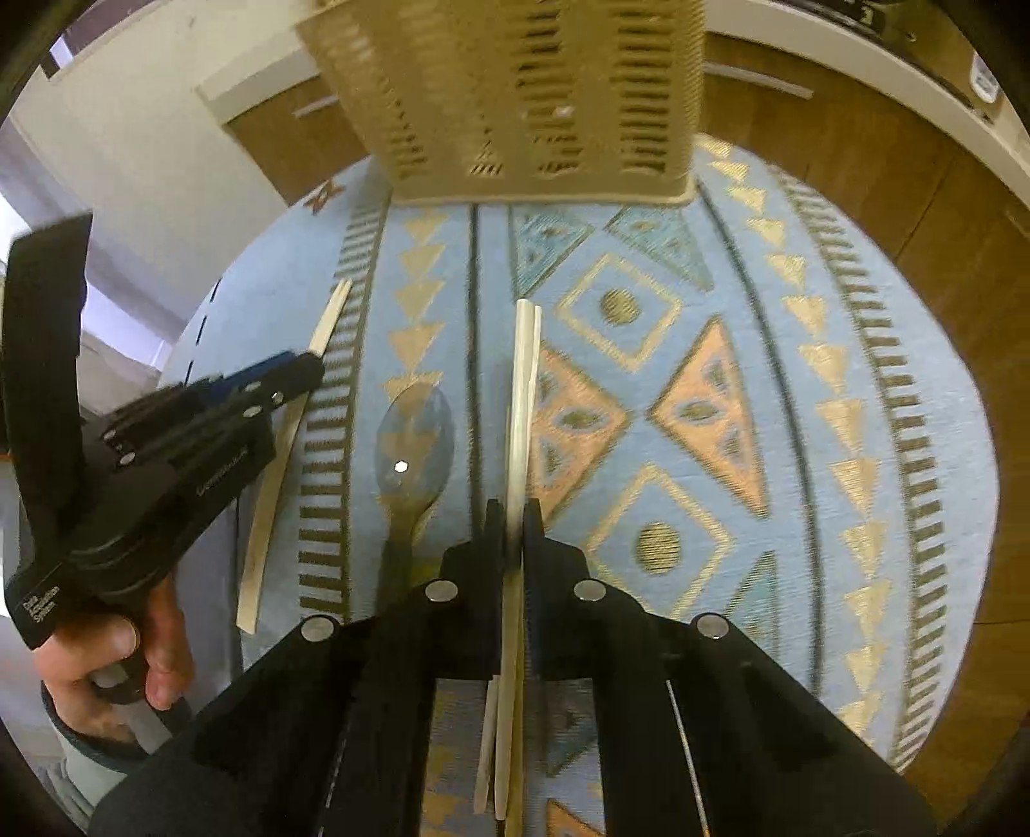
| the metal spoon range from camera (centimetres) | 16 |
